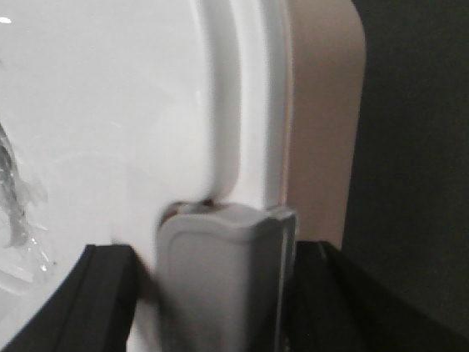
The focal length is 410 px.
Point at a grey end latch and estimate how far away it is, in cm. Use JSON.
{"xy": [225, 256], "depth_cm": 8.6}
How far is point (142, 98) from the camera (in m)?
0.098
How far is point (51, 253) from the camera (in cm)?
14.4
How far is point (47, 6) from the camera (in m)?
0.105
